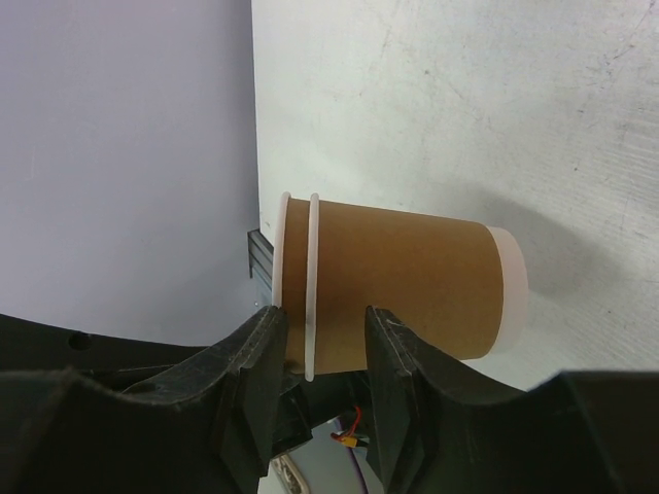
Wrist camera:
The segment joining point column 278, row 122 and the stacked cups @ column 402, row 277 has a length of 0.358 m.
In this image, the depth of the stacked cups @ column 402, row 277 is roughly 0.158 m.
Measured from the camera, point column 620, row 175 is 0.177 m away.
